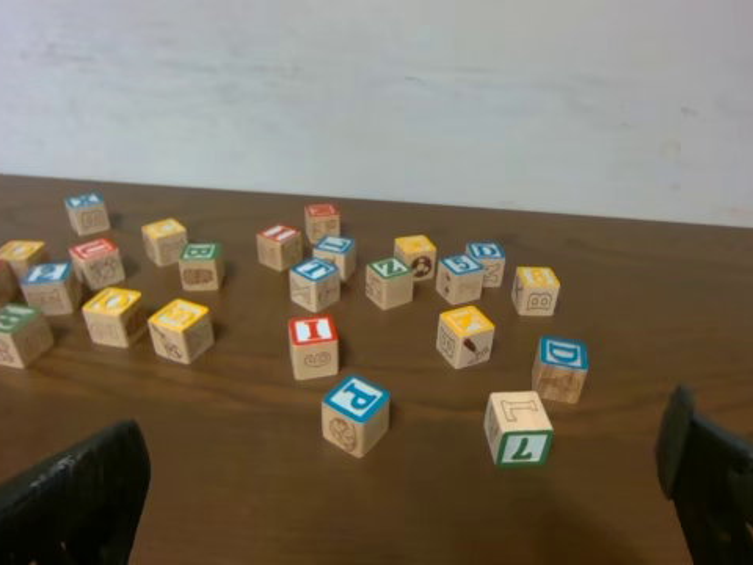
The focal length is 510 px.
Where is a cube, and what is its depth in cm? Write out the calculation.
Location: (358, 402)
Edge pixels: (337, 447), (371, 383)
Apparent size = √((371 − 337)² + (447 − 383)²) = 72 px
True size ≈ 4.2 cm
Distance = focal length × true size ÷ apparent size = 510 × 4.2 ÷ 72 = 29.8 cm
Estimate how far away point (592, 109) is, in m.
0.556
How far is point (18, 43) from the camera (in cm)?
54.6
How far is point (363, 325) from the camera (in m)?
0.406
